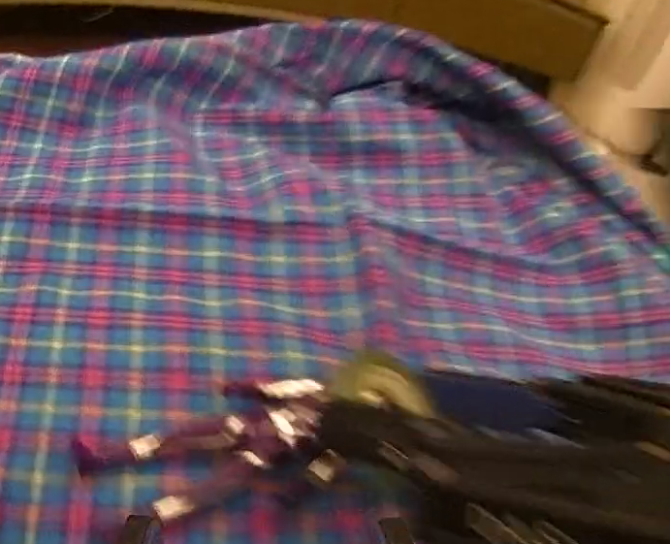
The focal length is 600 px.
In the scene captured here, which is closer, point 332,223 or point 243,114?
point 332,223

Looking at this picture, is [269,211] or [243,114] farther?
[243,114]

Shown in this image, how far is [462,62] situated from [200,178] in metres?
0.186

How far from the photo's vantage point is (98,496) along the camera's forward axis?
6.45 inches

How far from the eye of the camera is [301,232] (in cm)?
27.3

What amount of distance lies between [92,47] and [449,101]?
1208 millimetres

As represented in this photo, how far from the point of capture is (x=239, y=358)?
0.217m

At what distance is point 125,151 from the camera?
278mm

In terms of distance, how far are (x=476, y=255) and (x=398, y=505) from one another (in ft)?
0.478

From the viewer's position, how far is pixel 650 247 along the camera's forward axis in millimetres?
346

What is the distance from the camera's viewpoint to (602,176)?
358 millimetres

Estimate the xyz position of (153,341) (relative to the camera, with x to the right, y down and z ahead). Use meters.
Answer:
(-0.066, 0.025, 0.211)

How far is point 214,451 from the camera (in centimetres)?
18.7

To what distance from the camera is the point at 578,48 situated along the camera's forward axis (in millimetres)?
1502

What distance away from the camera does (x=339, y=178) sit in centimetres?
30.6

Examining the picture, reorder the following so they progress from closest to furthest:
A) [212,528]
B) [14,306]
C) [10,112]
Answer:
1. [212,528]
2. [14,306]
3. [10,112]

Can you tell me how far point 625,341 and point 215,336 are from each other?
0.694 ft

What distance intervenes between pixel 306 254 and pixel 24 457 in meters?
0.147

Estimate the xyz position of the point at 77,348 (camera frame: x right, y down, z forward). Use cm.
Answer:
(-9.2, 2.6, 19.9)

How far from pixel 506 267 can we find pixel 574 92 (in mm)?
1584

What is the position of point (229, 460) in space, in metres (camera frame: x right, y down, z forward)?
(-0.034, 0.061, 0.186)

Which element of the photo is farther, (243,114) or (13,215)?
(243,114)

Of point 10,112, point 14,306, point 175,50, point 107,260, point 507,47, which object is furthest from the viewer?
point 507,47
